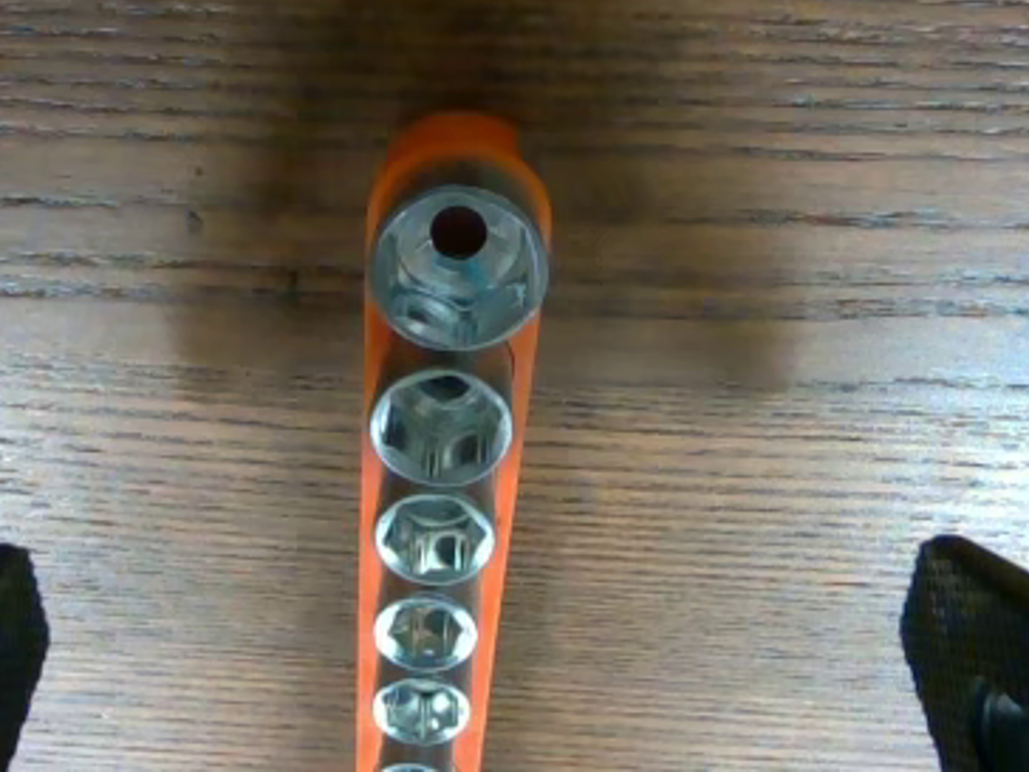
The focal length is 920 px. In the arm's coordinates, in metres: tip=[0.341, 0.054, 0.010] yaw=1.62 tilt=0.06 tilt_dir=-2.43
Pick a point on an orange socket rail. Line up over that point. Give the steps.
Orange socket rail: at (456, 151)
Spot straight below the gripper: (471, 589)
Offset right in the picture ≈ -0.002 m
Offset up in the picture ≈ 0.044 m
Picture right, in the arm's axes = (cos(yaw), sin(yaw)) = (cos(1.62), sin(1.62)) = (-0.049, 0.999)
Picture up, in the arm's axes = (-sin(yaw), cos(yaw)) = (-0.999, -0.049)
Move = offset right × picture right + offset up × picture up = -0.002 × (-0.049, 0.999) + 0.044 × (-0.999, -0.049) = (-0.044, -0.004) m
Goal = tip + move = (0.341, 0.054) + (-0.044, -0.004) = (0.297, 0.050) m
Distance to move = √((-0.044)² + (-0.004)²) = 0.044 m
Lined up already (within 0.02 m)? 0.044 ≥ 0.02, so no
